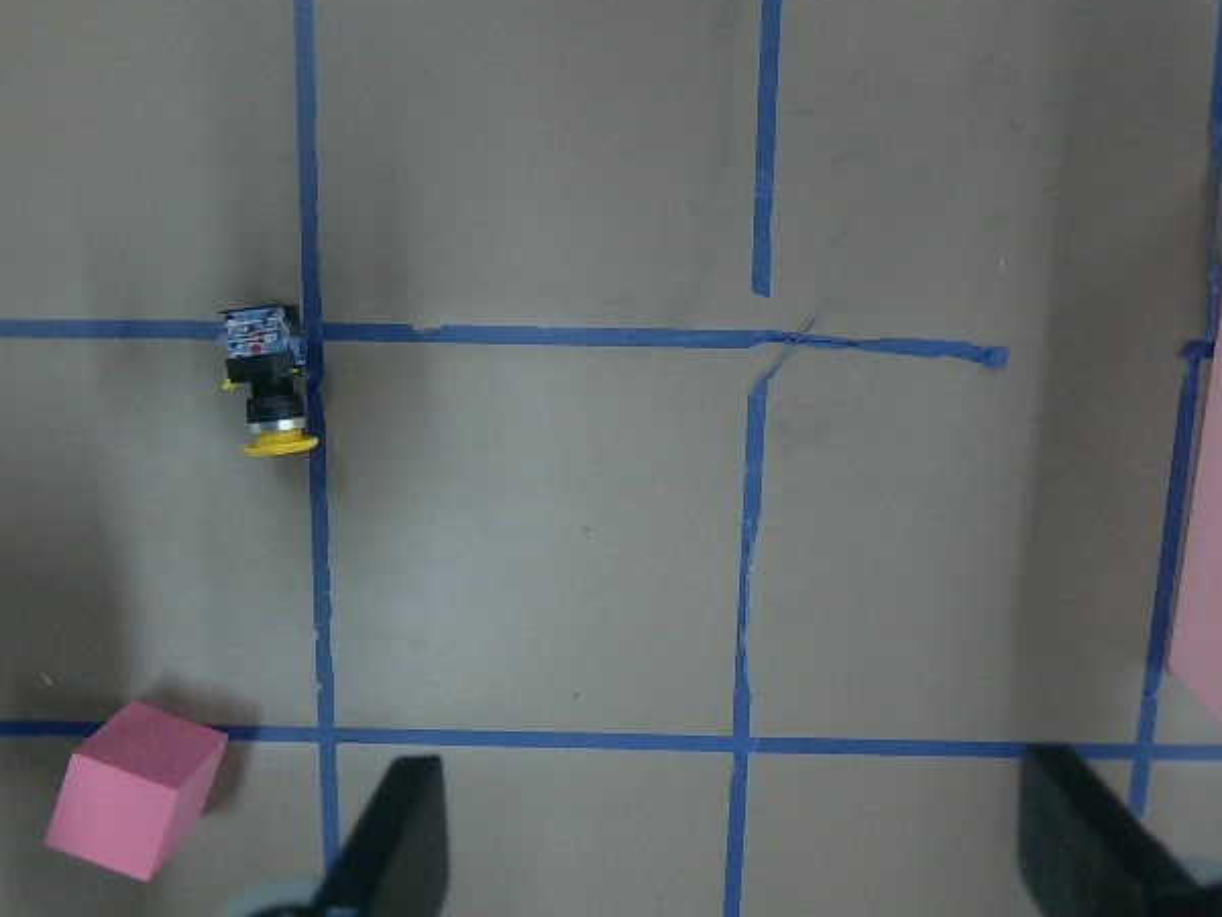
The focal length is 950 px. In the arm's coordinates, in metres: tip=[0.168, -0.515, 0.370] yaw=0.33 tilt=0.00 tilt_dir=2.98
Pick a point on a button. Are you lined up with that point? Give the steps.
Button: pixel (265, 378)
Spot straight below the gripper: (685, 468)
Offset right in the picture ≈ -0.215 m
Offset up in the picture ≈ 0.058 m
Picture right, in the arm's axes = (cos(yaw), sin(yaw)) = (cos(0.33), sin(0.33)) = (0.946, 0.324)
Picture up, in the arm's axes = (-sin(yaw), cos(yaw)) = (-0.324, 0.946)
Move = offset right * picture right + offset up * picture up = -0.215 * (0.946, 0.324) + 0.058 * (-0.324, 0.946) = (-0.222, -0.015) m
New position = tip + move = (0.168, -0.515) + (-0.222, -0.015) = (-0.054, -0.530) m
Length of the move = sqrt((-0.222)^2 + (-0.015)^2) = 0.223 m
Lined up (within 0.02 m)? 0.223 >= 0.02, so no
